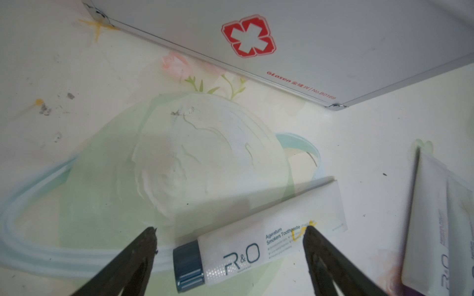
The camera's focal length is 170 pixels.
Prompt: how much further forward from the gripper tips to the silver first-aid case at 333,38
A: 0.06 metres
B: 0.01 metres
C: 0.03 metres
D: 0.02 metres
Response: A

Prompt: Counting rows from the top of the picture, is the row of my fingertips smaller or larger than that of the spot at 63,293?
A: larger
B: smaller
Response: B

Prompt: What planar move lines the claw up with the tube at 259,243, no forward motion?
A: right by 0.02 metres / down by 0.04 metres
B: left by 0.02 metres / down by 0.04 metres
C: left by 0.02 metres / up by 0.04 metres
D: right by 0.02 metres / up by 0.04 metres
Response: A

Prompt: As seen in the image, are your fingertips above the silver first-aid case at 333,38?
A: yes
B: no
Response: B

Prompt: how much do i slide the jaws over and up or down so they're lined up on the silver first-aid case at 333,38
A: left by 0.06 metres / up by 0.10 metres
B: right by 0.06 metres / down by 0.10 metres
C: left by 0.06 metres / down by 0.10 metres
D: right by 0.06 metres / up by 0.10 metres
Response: D

